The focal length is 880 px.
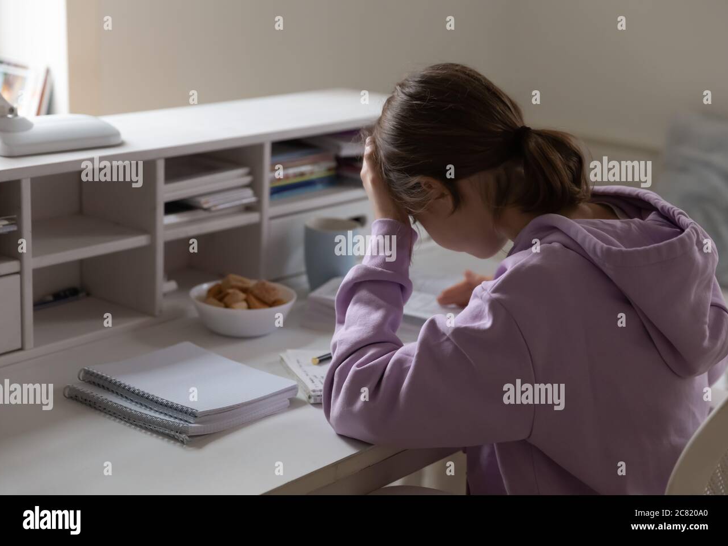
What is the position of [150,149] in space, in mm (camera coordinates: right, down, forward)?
(-356, -206, 1462)

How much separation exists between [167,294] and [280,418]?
58 centimetres

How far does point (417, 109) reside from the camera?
43.2 inches

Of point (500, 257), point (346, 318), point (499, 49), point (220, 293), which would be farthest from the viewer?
point (499, 49)

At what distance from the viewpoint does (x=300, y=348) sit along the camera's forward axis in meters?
1.48

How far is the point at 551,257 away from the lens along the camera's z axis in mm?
1008

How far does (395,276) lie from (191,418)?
0.33 metres

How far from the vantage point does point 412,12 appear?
9.05ft

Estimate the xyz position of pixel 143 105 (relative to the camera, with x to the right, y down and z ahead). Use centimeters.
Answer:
(-74, -56, 293)

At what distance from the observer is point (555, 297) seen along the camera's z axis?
3.25ft

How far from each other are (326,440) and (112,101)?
6.82ft

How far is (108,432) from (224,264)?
27.6 inches

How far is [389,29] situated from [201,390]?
1849 mm

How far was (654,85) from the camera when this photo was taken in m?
2.45

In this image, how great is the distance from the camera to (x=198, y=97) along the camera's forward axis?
2919 mm

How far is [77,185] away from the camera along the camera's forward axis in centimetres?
163

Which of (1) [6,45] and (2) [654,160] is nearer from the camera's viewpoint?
(2) [654,160]

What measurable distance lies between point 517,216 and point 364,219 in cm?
87

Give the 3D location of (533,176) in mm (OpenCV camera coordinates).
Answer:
(208, -119, 1081)

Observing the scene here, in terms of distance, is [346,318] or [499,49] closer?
[346,318]

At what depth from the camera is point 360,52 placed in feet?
9.27

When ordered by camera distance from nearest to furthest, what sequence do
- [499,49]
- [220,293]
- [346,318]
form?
[346,318] < [220,293] < [499,49]

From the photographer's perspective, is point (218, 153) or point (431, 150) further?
point (218, 153)
